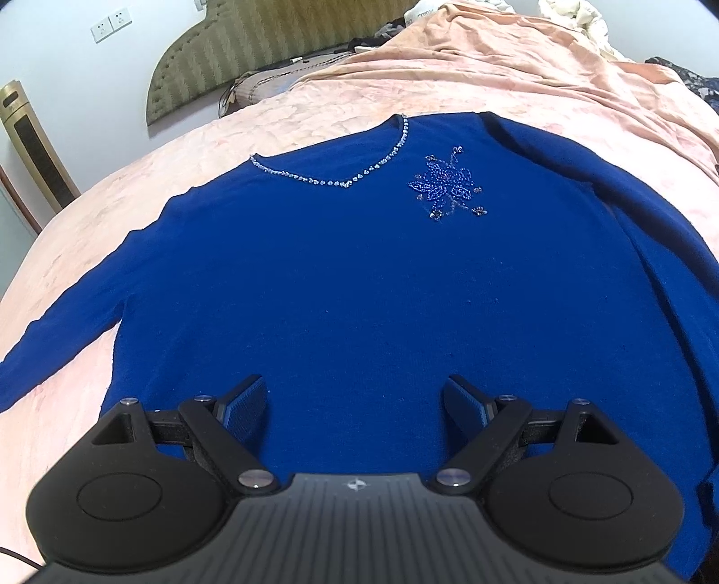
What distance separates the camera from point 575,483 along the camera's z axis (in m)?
0.05

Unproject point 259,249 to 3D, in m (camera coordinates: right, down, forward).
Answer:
(-0.077, -0.040, 0.262)

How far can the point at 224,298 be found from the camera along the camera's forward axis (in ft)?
0.77

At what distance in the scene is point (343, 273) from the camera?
0.741 feet

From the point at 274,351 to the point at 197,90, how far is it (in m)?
1.40

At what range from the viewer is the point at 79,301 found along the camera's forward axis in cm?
27.7

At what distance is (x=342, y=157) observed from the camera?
0.34 m

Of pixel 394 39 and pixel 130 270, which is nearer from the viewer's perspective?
pixel 130 270

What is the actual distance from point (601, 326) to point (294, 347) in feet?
0.60

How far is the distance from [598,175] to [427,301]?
195mm

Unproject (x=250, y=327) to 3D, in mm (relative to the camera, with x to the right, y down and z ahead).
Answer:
(-69, 19, 212)

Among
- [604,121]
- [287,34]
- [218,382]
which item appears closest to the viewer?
[218,382]

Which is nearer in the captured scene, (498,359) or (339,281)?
(498,359)

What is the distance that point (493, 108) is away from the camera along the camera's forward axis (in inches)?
14.32

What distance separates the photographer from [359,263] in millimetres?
229

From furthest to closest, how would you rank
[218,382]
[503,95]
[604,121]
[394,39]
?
1. [394,39]
2. [503,95]
3. [604,121]
4. [218,382]

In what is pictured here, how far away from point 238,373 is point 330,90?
561mm

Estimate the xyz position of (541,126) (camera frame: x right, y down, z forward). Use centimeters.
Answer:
(21.9, -20.2, 31.3)

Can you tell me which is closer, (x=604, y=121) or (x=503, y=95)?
(x=604, y=121)

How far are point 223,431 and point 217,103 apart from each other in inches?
59.97

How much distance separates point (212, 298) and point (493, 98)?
44.6 centimetres

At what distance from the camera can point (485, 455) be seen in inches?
2.64

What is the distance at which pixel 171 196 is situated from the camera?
39.1 cm
